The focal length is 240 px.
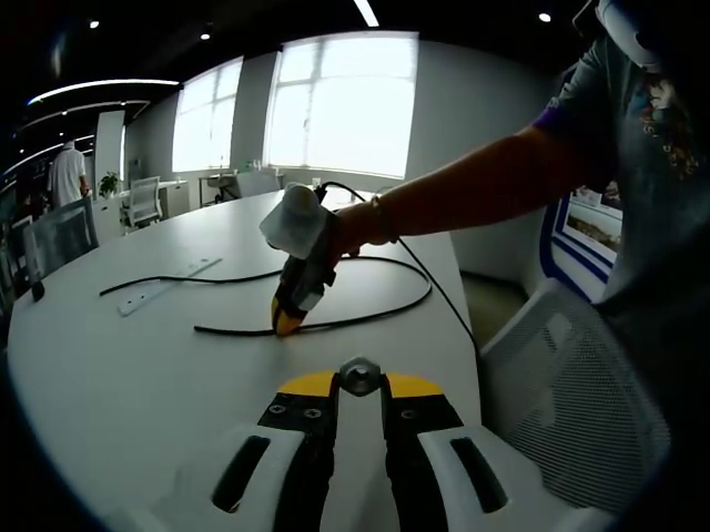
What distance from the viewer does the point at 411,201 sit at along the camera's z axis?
9.42 inches

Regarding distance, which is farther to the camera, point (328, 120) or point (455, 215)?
point (328, 120)

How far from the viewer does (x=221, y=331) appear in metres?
0.297

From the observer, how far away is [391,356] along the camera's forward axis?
1.017 feet

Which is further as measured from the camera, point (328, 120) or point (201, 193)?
point (201, 193)

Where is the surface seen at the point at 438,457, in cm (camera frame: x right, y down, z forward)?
(2.2, 5.2, 4.6)

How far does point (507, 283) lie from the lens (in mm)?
2346

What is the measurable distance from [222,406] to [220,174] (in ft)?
11.810

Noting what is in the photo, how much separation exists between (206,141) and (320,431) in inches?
175.39

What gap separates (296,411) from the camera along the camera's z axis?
0.072 meters

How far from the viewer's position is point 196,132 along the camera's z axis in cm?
295.4

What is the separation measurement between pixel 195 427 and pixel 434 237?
35.91 inches

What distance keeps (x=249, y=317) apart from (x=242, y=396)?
5.97 inches

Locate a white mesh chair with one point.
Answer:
[577, 420]

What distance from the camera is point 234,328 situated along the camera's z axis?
0.314 meters

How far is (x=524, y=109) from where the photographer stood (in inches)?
59.77

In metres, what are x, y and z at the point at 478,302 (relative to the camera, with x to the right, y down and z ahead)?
(1.160, 0.325, 2.072)
